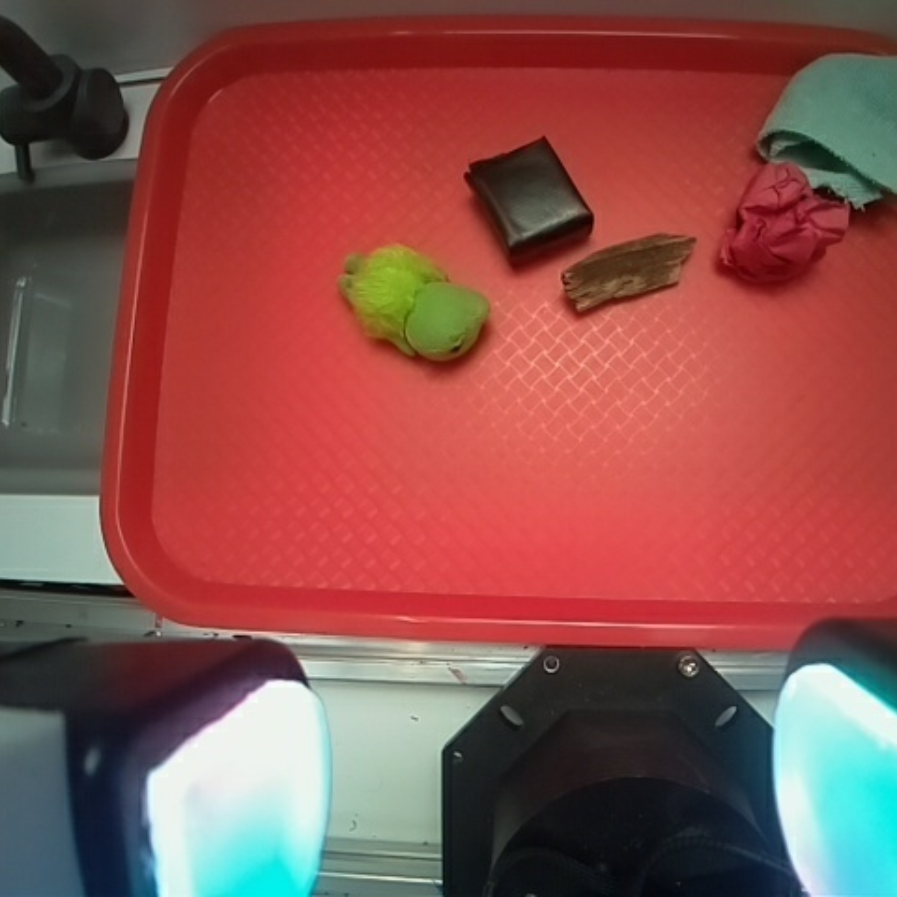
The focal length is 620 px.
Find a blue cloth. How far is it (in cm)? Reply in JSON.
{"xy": [851, 118], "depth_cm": 29.2}
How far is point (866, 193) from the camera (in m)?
0.279
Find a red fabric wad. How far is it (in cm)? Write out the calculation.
Pixel: (783, 223)
Opposite edges: (744, 279), (811, 189)
Apparent size = √((811 − 744)² + (279 − 189)²) = 112 px
True size ≈ 4.8 cm
Depth = focal length × true size / apparent size = 620 × 4.8 / 112 = 26.6 cm
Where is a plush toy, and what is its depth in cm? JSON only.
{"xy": [413, 303], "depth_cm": 27.1}
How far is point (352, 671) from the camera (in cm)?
28.4
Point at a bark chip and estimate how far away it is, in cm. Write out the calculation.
Pixel: (628, 270)
Opposite edges: (562, 290), (691, 251)
Apparent size = √((691 − 562)² + (290 − 251)²) = 135 px
True size ≈ 6.5 cm
Depth = focal length × true size / apparent size = 620 × 6.5 / 135 = 29.9 cm
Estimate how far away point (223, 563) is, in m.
0.290
